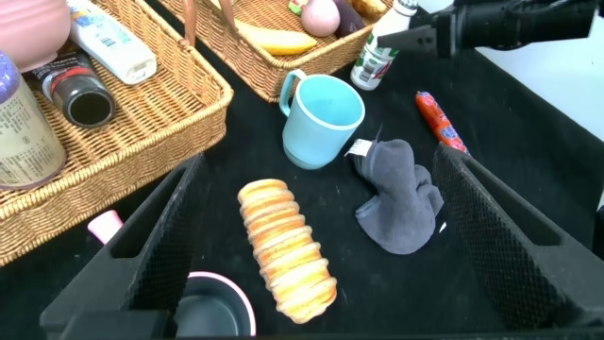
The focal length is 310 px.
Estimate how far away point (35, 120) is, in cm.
24.3
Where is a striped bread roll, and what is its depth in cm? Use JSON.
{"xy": [300, 282], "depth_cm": 27.5}
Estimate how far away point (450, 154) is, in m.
0.112
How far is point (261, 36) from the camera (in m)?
0.444
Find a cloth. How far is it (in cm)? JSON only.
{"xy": [394, 217], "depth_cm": 35.1}
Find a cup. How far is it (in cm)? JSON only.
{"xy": [326, 112], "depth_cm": 37.6}
